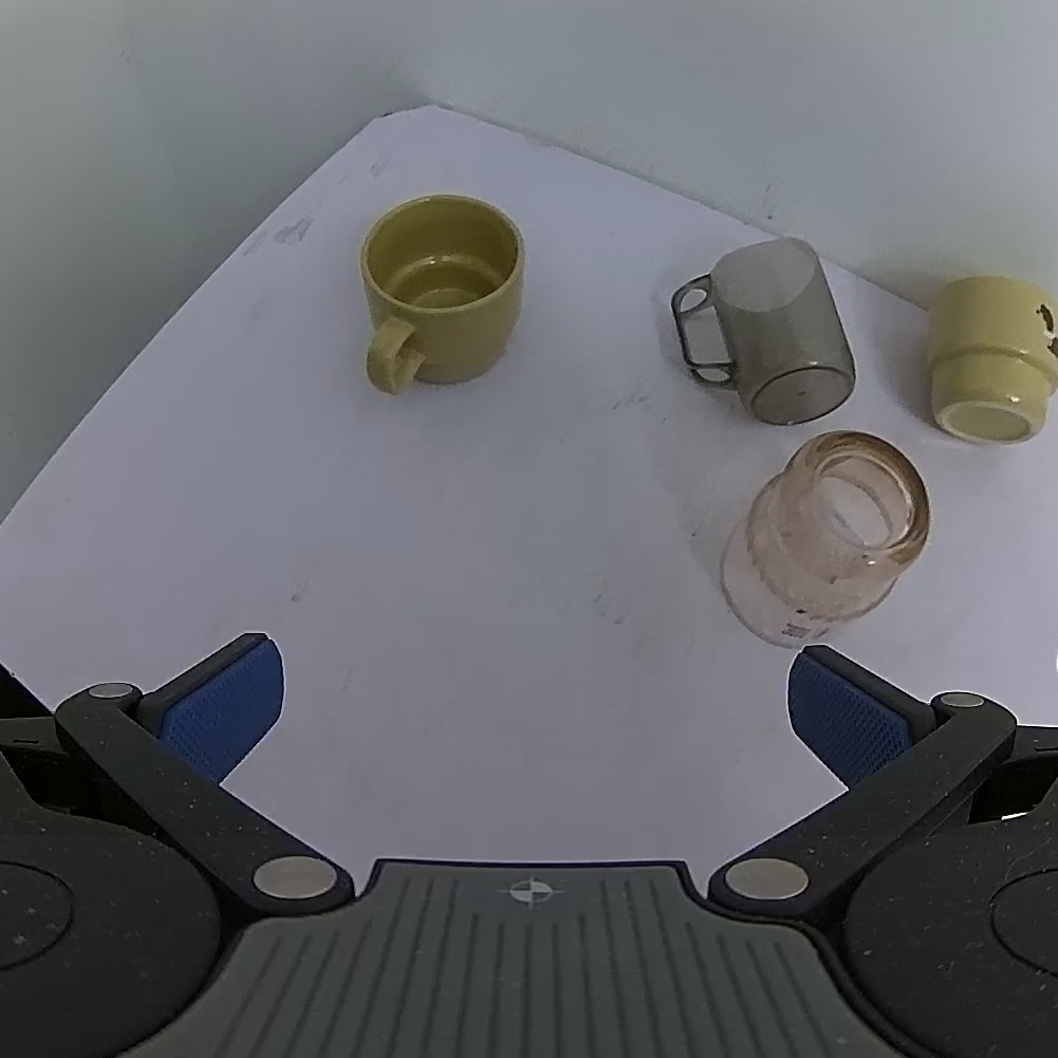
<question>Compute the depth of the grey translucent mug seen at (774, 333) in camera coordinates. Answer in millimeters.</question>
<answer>approximately 419 mm</answer>
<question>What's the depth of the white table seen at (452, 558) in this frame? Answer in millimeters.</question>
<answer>approximately 399 mm</answer>
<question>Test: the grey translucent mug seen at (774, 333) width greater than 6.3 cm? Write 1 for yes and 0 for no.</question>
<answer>1</answer>
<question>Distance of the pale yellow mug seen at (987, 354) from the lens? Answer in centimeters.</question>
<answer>approximately 40.4 cm</answer>
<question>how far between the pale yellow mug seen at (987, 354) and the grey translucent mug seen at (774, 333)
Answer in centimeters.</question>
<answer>approximately 13.0 cm</answer>
